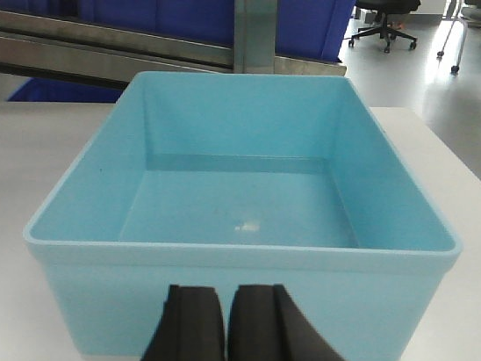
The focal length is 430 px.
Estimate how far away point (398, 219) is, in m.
0.32
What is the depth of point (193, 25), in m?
0.70
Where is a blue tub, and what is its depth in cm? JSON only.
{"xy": [224, 182], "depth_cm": 49.0}
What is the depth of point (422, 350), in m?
0.31
